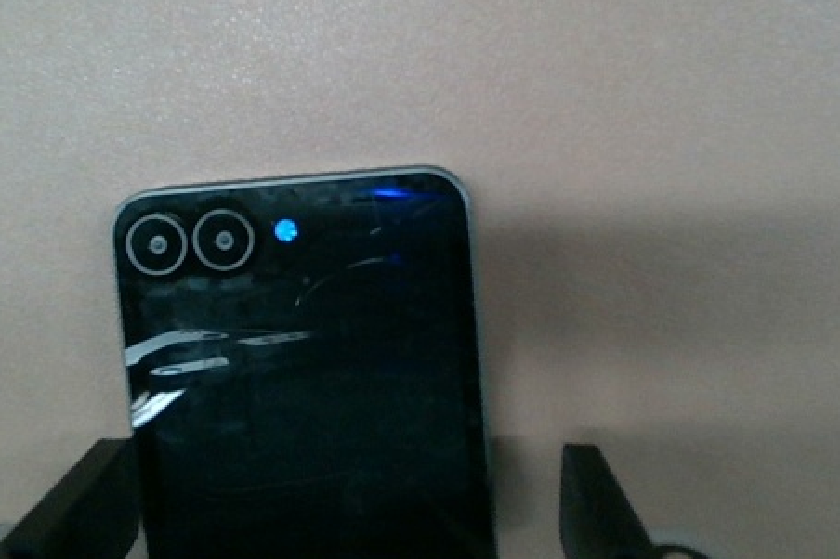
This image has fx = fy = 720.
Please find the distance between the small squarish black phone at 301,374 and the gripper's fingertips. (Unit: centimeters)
3.3 cm
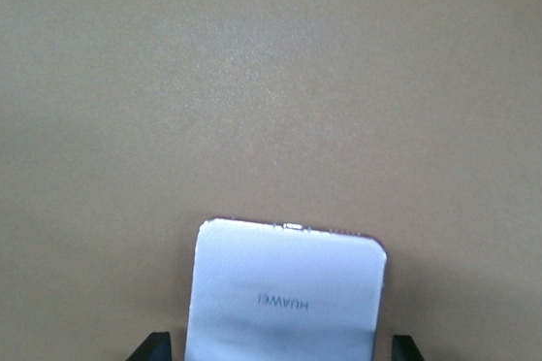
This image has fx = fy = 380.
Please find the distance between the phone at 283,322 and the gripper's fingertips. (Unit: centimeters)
2.7 cm
